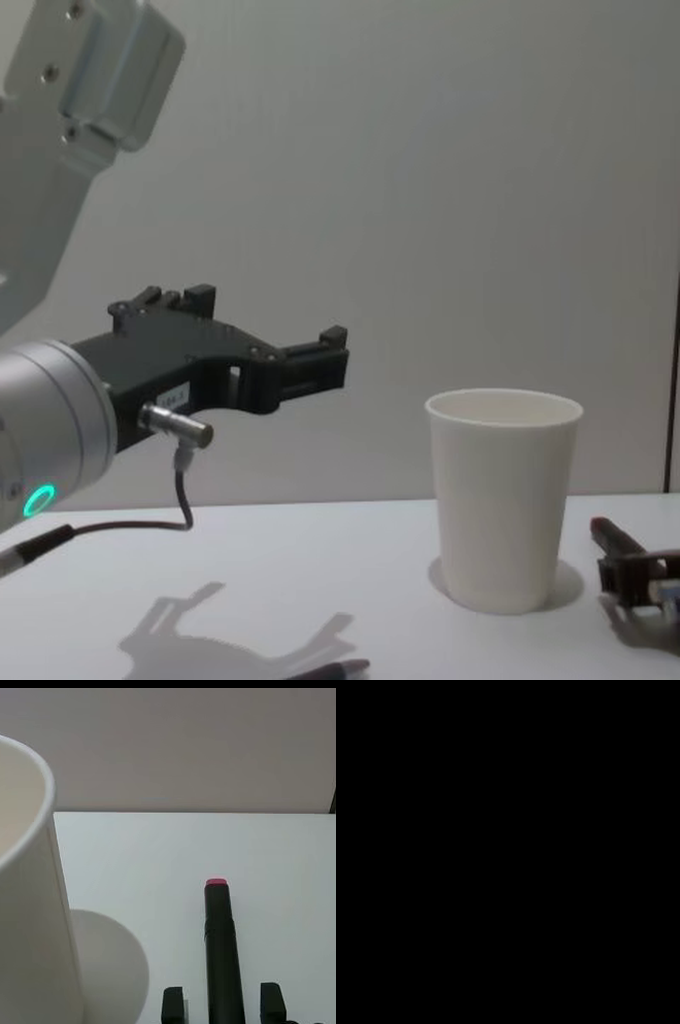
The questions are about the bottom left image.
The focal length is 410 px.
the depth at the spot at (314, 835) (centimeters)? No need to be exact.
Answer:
27 centimeters
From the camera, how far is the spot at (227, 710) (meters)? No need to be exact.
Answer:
0.25 meters
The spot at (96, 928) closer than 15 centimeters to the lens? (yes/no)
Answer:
no
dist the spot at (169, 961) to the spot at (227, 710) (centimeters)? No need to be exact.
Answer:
15 centimeters
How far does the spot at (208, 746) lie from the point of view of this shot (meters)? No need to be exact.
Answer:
0.26 meters
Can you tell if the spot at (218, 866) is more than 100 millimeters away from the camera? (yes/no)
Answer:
yes
